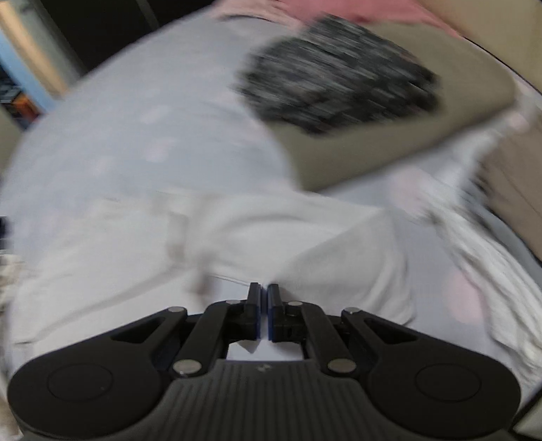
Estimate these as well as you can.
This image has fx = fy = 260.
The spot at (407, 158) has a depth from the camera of 33.1 cm.
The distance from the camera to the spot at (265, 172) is 37.7 cm.
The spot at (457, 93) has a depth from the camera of 32.9 cm.
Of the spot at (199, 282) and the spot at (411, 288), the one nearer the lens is the spot at (411, 288).
